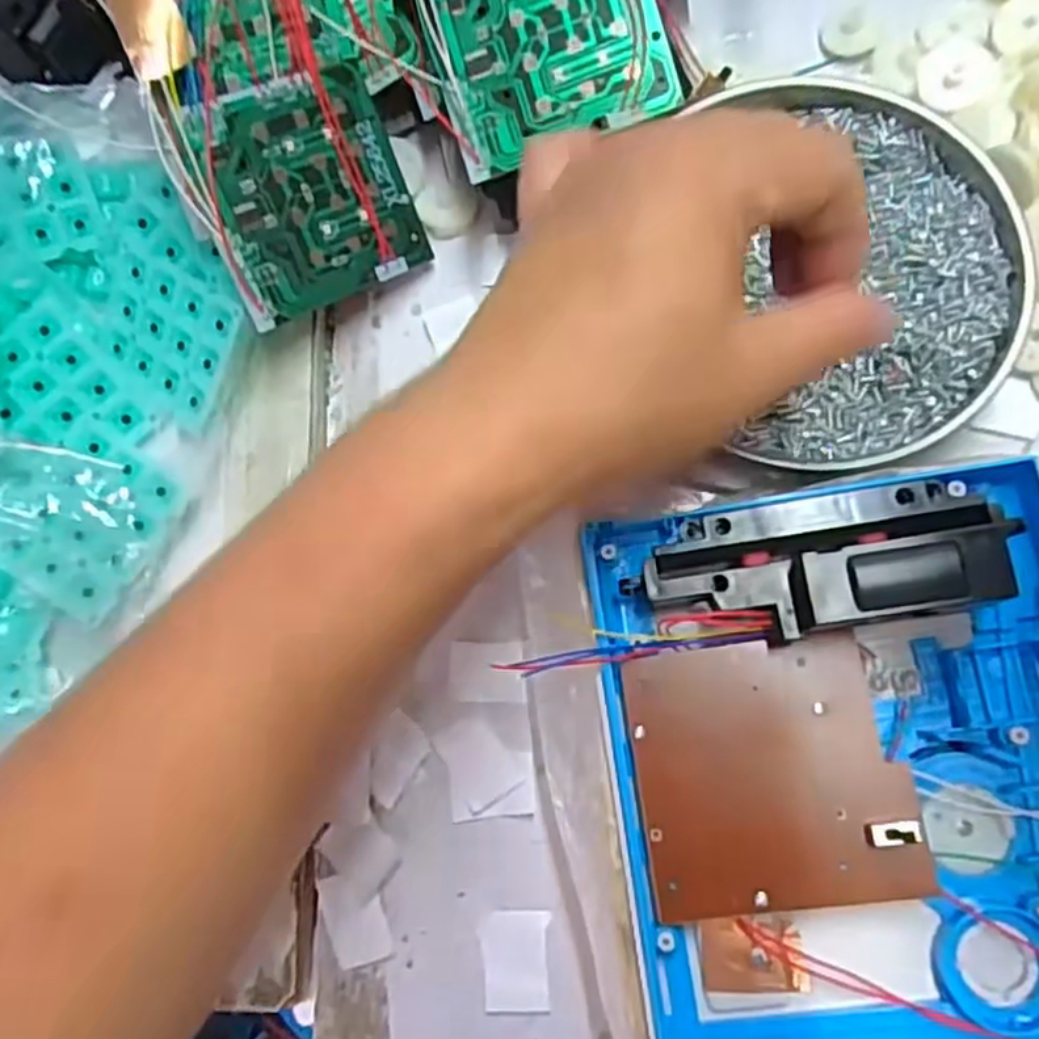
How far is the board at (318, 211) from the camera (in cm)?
30.0
